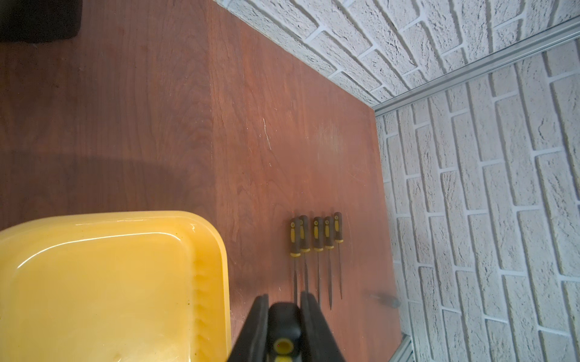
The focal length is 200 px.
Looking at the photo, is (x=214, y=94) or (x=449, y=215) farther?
(x=449, y=215)

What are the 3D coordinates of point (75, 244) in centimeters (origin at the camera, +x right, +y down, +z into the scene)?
(-18.7, 4.8, 18.1)

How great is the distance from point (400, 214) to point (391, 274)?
0.633 feet

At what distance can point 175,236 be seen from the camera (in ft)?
0.777

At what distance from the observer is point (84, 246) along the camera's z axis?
0.184 m

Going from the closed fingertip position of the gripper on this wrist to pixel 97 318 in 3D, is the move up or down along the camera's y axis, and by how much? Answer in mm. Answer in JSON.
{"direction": "down", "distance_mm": 62}

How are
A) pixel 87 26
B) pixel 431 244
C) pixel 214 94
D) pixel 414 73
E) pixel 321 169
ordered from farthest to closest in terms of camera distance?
pixel 431 244
pixel 414 73
pixel 321 169
pixel 214 94
pixel 87 26

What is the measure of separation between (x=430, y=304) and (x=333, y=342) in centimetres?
79.4

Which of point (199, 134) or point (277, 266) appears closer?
point (199, 134)

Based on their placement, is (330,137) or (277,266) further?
(330,137)

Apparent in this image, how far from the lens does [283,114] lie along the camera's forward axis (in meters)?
0.400

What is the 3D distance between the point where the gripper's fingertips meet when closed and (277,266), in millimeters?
253

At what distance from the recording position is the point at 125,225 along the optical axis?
0.202 m

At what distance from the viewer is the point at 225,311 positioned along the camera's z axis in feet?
0.664

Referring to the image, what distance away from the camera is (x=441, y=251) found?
0.627 meters

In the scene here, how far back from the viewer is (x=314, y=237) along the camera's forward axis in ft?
1.336

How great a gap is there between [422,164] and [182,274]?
72.9cm

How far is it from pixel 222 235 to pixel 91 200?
0.140m

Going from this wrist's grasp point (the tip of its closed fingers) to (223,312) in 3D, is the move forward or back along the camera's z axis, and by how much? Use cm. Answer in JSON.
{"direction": "forward", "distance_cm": 10.7}

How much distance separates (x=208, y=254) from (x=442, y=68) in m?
0.740

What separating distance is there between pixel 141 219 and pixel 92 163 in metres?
0.088

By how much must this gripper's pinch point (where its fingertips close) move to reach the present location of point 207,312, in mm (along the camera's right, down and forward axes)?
(-85, 79, 127)

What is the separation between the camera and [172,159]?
0.249m

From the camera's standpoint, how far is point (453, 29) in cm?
45.3

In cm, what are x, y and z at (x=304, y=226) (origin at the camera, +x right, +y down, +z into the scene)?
(3.6, 7.0, 38.6)

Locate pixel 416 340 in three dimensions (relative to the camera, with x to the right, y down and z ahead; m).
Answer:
(0.435, 0.476, 0.670)

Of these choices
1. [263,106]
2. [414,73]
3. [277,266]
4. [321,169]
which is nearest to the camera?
[277,266]
